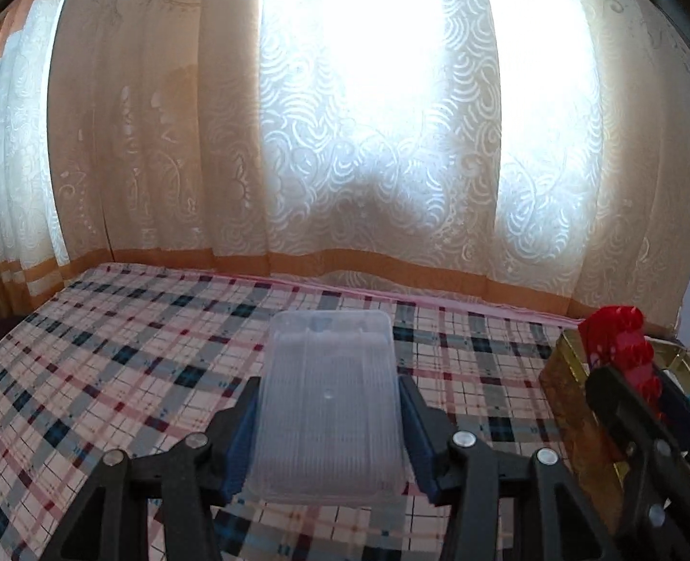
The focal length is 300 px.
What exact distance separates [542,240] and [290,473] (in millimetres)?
351

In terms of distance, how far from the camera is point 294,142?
28.7 centimetres

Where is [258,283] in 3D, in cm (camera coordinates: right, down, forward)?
(-10.7, 0.3, 35.3)

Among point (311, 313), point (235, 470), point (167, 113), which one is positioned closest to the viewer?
point (235, 470)

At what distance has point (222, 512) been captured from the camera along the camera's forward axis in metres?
0.114

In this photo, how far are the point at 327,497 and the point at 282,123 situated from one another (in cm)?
31.2

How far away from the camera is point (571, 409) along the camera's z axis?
16.4cm

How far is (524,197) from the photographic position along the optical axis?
0.282 meters

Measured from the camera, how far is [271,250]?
0.358 meters

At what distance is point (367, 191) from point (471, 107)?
159 mm

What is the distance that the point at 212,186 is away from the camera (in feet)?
1.062

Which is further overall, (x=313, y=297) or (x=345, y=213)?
(x=345, y=213)

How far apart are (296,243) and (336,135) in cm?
13.8

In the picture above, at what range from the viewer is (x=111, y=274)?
14.39 inches

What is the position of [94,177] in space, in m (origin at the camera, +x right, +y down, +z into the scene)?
(-0.397, -0.181, 0.326)

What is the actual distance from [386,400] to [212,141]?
32.5 centimetres

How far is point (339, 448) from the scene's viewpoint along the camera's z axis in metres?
0.086

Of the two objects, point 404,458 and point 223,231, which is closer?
point 404,458

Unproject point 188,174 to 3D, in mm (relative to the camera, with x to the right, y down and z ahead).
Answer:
(-199, -142, 325)

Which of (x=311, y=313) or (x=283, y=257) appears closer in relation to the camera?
(x=311, y=313)

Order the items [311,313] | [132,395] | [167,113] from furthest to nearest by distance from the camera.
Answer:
[167,113] → [132,395] → [311,313]

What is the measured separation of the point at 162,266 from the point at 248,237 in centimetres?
16.6

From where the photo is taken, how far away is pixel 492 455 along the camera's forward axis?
64mm
